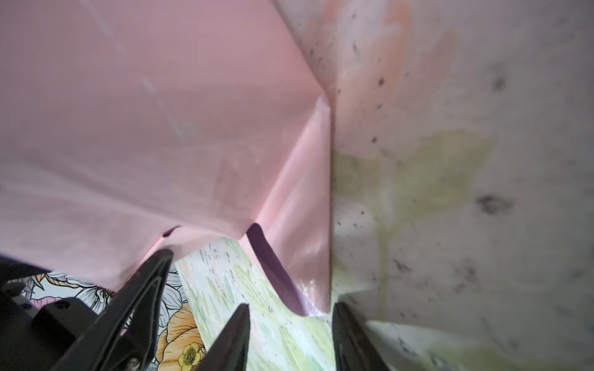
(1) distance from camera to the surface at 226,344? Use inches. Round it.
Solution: about 3 inches
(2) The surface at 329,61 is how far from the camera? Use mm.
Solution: about 63 millimeters
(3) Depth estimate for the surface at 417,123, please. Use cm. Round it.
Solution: about 5 centimeters
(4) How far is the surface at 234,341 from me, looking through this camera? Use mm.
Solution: about 70 millimeters
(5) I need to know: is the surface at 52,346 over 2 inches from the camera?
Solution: yes
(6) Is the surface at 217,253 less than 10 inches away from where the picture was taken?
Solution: yes
